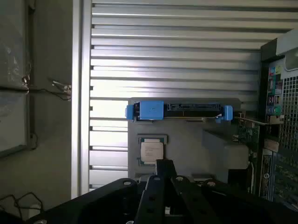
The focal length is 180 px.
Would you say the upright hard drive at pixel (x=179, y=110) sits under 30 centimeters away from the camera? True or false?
true
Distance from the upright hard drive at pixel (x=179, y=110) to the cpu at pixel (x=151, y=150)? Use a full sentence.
A straight line from the cpu at pixel (x=151, y=150) to the upright hard drive at pixel (x=179, y=110) would be 15.8 centimeters long.
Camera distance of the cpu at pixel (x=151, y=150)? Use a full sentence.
The z-distance from the camera to the cpu at pixel (x=151, y=150) is 34.3 centimeters.
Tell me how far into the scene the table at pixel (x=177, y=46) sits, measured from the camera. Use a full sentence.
From where the picture was taken, the table at pixel (x=177, y=46) is about 35.5 centimeters away.
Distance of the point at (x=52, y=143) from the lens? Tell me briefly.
The point at (x=52, y=143) sits 119.5 centimeters from the camera.
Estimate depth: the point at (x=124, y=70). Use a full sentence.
Looking through the camera, the point at (x=124, y=70) is about 36.0 centimeters away.
